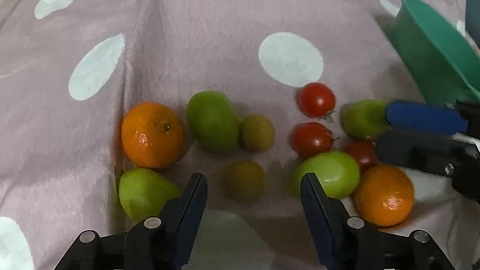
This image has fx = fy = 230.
Would the brown fruit go between two walls 4.4 centimeters apart?
yes

Say how far the pink dotted cloth at (219, 19) is from the brown fruit at (244, 179).
17.2 centimeters

Between the pink dotted cloth and the brown fruit, which is at greater depth?
the pink dotted cloth

